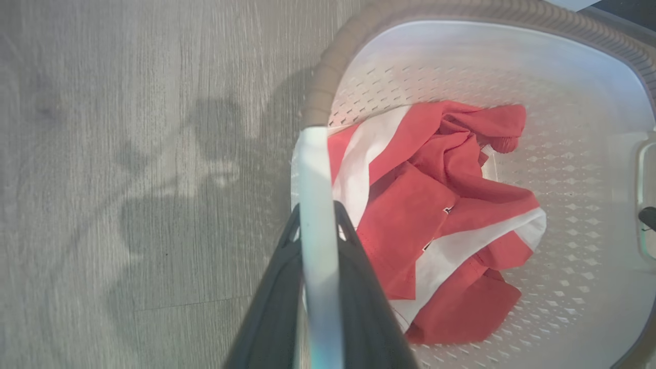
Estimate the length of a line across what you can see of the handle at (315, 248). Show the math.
Physical size ~ 1.0 cm
Endpoints: (301, 249), (337, 247)
Size in the image = sqrt((337 - 301)**2 + (249 - 247)**2) = 36 px
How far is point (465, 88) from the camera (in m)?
0.20
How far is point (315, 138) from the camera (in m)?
0.09
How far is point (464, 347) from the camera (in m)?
0.21
